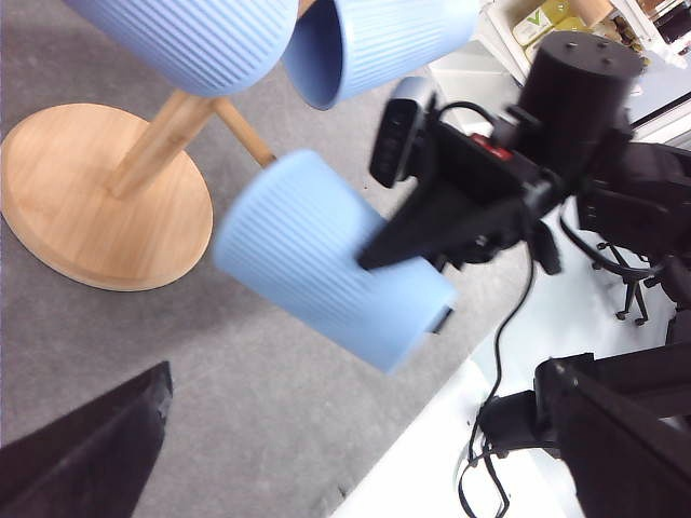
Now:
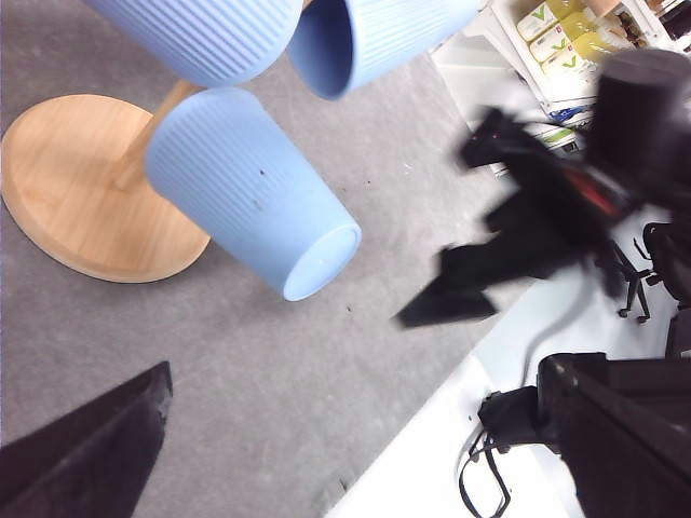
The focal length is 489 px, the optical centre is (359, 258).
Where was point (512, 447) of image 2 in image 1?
[511, 452]
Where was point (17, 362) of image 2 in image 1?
[14, 371]
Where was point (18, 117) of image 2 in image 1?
[15, 126]
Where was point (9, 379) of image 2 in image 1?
[6, 389]
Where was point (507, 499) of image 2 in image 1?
[506, 504]
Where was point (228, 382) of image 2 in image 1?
[226, 390]
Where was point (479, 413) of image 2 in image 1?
[478, 418]
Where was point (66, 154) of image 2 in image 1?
[63, 163]
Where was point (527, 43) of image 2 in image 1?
[522, 48]
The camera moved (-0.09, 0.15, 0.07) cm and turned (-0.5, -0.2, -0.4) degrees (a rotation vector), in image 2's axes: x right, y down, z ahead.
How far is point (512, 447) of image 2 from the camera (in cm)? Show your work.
Match in image 1: (511, 452)
Lens distortion: small
With the camera's turn undone = (511, 452) rotated by (0.5, 0.2, 0.4) degrees = (511, 448)
Parallax in x = 511 - 512 = -1 px, too small to triangulate
Depth by eye ≈ 56.8 cm
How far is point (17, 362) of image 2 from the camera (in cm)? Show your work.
Match in image 1: (14, 371)
Lens distortion: small
With the camera's turn undone = (14, 371) rotated by (0.5, 0.2, 0.4) degrees = (16, 364)
Parallax in y = 364 - 362 = 2 px, too small to triangulate
Depth by eye ≈ 28.7 cm
